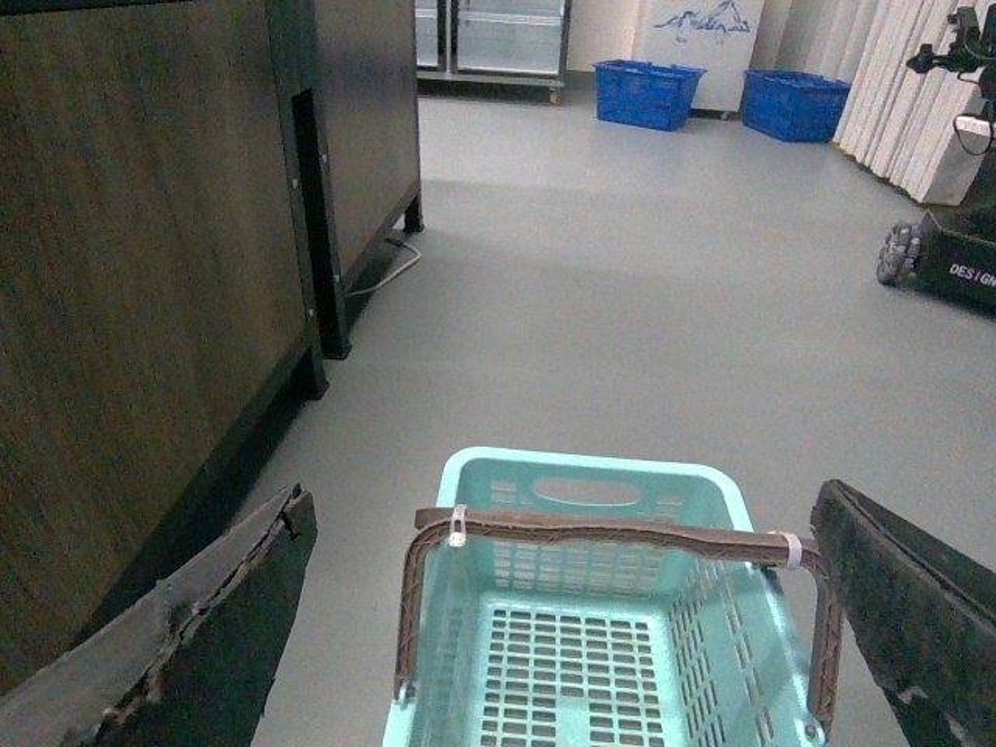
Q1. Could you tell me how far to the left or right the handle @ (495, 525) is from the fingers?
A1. Left by 1.1 centimetres

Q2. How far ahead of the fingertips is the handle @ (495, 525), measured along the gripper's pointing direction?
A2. 21.6 centimetres

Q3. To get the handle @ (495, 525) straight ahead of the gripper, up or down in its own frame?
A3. Down

